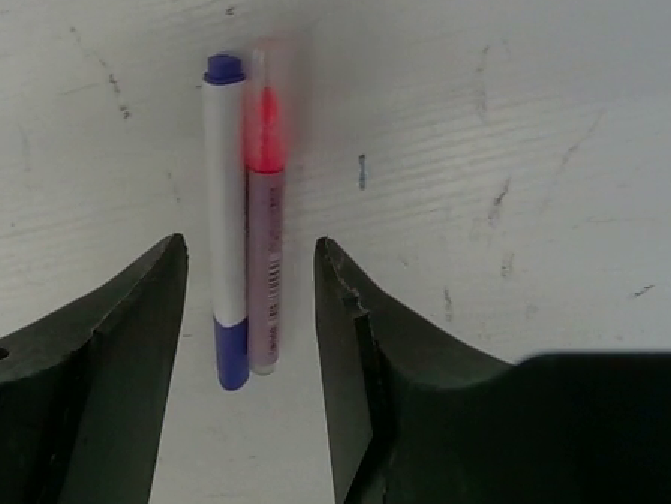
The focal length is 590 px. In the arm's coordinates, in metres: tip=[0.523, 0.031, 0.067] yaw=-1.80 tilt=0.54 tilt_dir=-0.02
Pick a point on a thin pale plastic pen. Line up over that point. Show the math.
Thin pale plastic pen: pixel (264, 125)
Spot straight below the gripper: (269, 195)
Error right in the picture ≈ -0.001 m
Error up in the picture ≈ 0.022 m
Picture right, in the arm's axes = (cos(yaw), sin(yaw)) = (cos(-1.80), sin(-1.80)) = (-0.227, -0.974)
Picture up, in the arm's axes = (-sin(yaw), cos(yaw)) = (0.974, -0.227)
Move = error right · picture right + error up · picture up = -0.001 · (-0.227, -0.974) + 0.022 · (0.974, -0.227) = (0.022, -0.004) m
New position = tip + move = (0.523, 0.031) + (0.022, -0.004) = (0.545, 0.027) m
Length of the move = √(0.022² + (-0.004)²) = 0.022 m
Lined up to begin with (within 0.02 m)? 0.022 ≥ 0.02, so no
